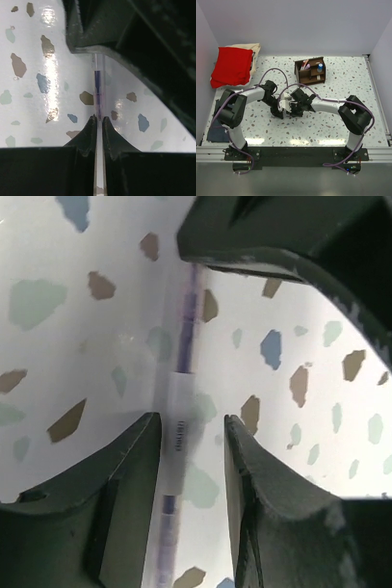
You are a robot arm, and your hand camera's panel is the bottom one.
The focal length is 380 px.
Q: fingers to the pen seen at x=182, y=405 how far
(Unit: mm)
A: The pen seen at x=182, y=405 sits 12 millimeters from the gripper's fingertips.
